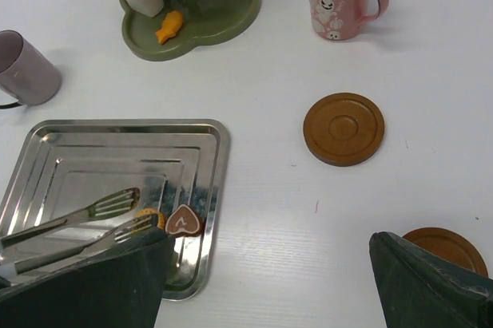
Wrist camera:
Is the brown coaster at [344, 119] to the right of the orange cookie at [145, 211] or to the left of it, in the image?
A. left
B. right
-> B
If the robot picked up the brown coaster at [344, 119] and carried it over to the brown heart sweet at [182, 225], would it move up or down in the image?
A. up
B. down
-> B
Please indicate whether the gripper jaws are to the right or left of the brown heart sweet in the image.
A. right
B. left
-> A
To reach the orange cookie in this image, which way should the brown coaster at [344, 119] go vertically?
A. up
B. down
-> B
